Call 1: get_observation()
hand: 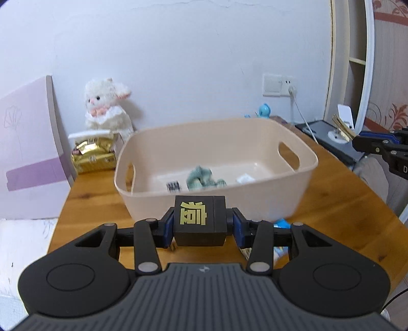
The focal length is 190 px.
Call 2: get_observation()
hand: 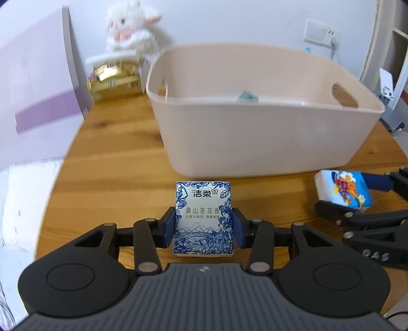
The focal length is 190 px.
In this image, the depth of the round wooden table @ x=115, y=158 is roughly 27.5 centimetres.
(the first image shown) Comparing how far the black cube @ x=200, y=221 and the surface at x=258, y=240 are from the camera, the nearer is the surface at x=258, y=240.
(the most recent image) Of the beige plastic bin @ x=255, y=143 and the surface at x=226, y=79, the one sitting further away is the surface at x=226, y=79.
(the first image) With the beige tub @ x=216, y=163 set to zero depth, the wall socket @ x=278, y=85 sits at 26.3 centimetres.
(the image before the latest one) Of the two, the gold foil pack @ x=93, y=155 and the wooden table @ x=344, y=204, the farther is the gold foil pack.
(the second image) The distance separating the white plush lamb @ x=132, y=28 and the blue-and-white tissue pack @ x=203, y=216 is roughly 48.9 centimetres.
